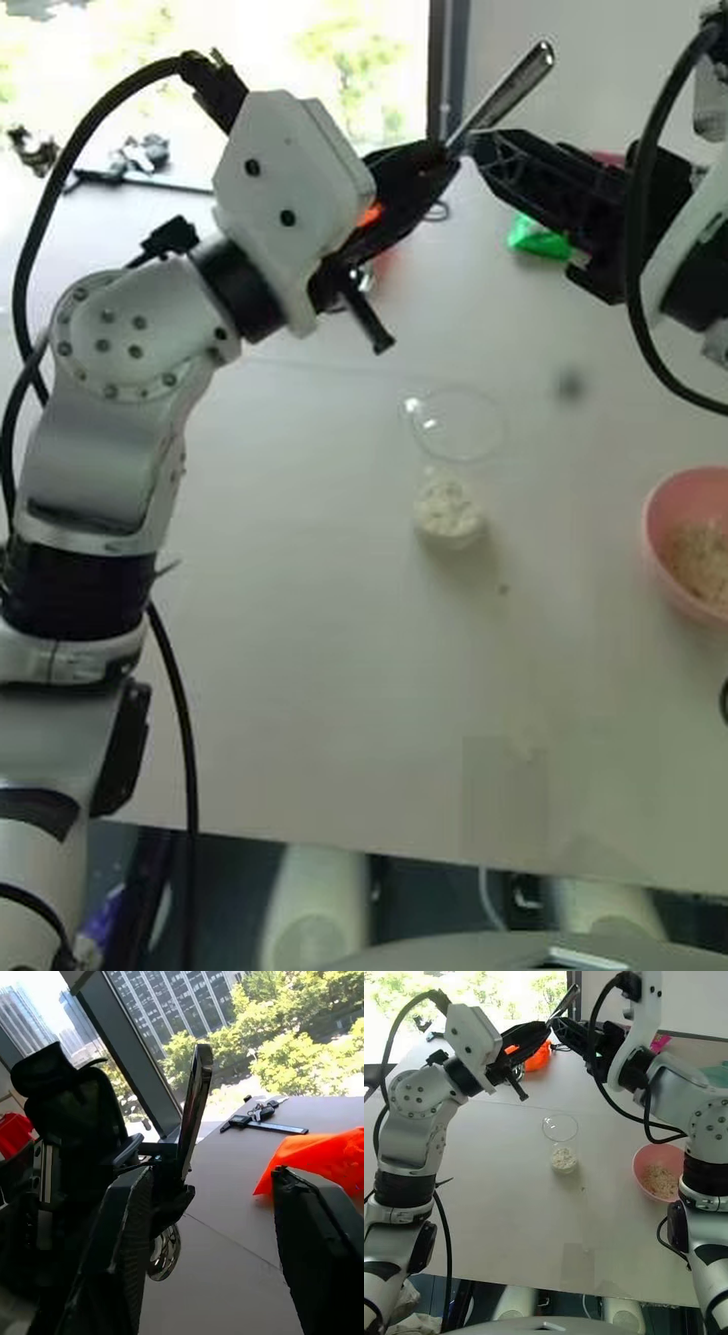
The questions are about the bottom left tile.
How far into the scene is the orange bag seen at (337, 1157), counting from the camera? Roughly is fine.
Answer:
Roughly 16 in.
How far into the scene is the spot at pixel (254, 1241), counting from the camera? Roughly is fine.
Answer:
Roughly 17 in.
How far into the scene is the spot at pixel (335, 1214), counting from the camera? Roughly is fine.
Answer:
Roughly 3 in.
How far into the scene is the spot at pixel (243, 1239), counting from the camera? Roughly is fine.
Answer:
Roughly 17 in.
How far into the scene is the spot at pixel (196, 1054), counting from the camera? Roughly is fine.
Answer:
Roughly 4 in.
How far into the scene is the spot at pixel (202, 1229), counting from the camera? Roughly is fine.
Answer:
Roughly 20 in.
